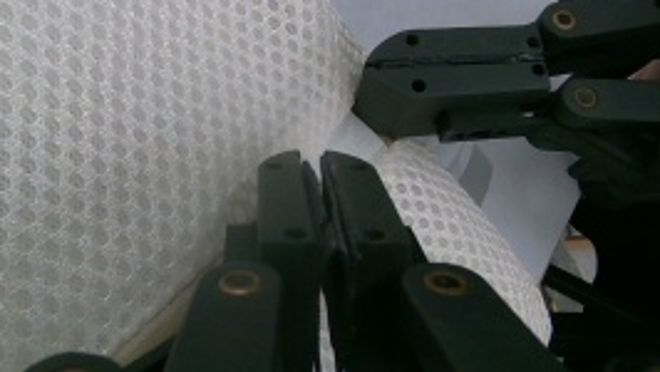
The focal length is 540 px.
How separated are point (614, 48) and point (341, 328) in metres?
0.118

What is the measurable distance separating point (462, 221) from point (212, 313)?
0.336 feet

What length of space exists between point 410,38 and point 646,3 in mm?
65

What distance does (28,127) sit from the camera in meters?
0.094

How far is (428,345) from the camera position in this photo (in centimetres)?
6.5

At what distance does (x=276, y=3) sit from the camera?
134 millimetres

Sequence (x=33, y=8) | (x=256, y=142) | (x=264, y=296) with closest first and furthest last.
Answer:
(x=264, y=296)
(x=33, y=8)
(x=256, y=142)

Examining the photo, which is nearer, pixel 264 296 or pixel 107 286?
pixel 264 296

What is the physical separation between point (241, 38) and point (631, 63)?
0.110m

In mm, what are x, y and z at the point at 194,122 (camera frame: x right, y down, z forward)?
(-31, -14, 119)

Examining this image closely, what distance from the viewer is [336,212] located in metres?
0.089

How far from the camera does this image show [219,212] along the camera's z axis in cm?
11.4

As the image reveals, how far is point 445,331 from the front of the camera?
0.063 metres

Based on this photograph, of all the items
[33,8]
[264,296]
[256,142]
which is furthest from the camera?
[256,142]

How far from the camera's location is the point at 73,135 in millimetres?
100

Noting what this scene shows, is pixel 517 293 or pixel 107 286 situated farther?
pixel 517 293

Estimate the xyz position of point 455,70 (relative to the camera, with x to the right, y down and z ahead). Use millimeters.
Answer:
(31, -29, 140)

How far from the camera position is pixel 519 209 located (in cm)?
22.2

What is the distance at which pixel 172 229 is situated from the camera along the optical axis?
4.44 inches

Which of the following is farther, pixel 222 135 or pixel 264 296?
pixel 222 135

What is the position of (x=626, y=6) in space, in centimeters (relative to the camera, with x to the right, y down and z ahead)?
(8.0, -4.9, 15.4)

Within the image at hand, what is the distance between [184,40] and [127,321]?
0.063 metres
